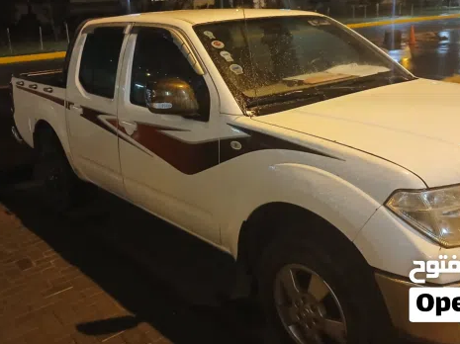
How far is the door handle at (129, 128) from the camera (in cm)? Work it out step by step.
Edges: (119, 128), (138, 128)
True size ≈ 11.8 cm
Size in pixels = 138 - 119 = 19 px
Focal length ≈ 490 px
Depth = focal length · true size / size in pixels = 490 · 11.8 / 19 = 304.3 cm
